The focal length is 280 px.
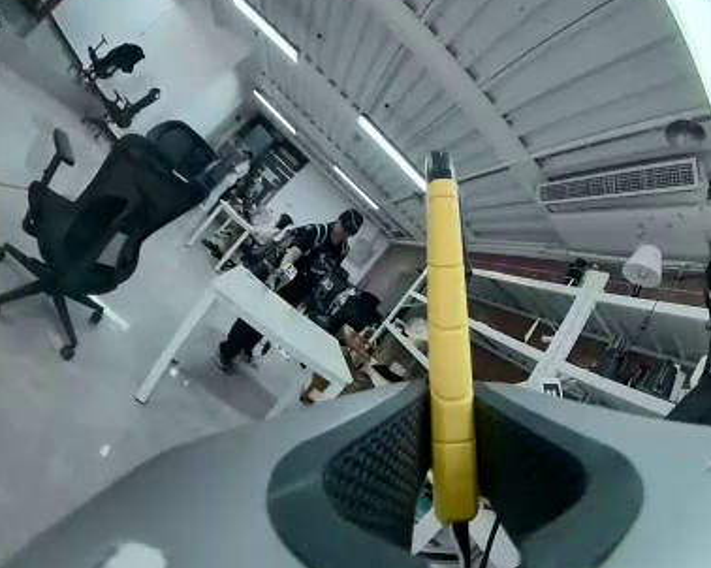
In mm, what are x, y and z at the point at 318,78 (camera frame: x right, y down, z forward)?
(-670, -2797, 3459)

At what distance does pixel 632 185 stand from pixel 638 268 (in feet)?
1.874

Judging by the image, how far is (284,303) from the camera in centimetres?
187.7

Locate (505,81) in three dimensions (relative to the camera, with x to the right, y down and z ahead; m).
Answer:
(0.990, -1.453, 1.517)

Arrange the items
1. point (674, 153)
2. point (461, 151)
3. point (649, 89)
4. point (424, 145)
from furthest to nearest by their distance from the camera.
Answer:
point (424, 145) > point (461, 151) > point (674, 153) > point (649, 89)

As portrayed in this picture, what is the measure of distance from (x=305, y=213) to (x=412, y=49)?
436.6cm

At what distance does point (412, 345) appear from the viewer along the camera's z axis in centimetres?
243.0

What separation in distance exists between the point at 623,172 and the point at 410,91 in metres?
2.141

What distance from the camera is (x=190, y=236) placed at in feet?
13.796

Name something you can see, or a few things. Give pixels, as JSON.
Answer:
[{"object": "yellow utility knife", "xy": [446, 309]}]

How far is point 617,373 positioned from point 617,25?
1815mm

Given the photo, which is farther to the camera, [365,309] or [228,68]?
[228,68]

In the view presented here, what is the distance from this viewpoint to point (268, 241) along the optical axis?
420.4cm

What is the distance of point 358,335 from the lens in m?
2.956

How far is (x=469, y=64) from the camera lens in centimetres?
162.7

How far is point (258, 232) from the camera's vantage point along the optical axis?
159.23 inches

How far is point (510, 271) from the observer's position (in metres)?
2.825

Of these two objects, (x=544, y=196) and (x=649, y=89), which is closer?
(x=649, y=89)
